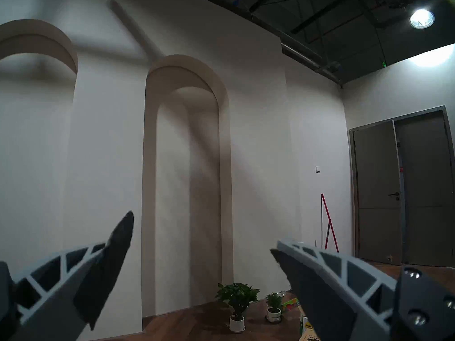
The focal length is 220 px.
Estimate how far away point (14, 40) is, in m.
1.322
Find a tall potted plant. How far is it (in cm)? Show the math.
Pixel: (238, 295)
Edge pixels: (231, 330), (239, 283)
Size in the image = sqrt((239 - 231)^2 + (330 - 283)^2) = 48 px
Actual size: about 33.9 cm
Depth = focal length * actual size / size in the image = 220 * 33.9 / 48 = 155.4 cm
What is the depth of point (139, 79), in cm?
162.1
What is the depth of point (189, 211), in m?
1.927
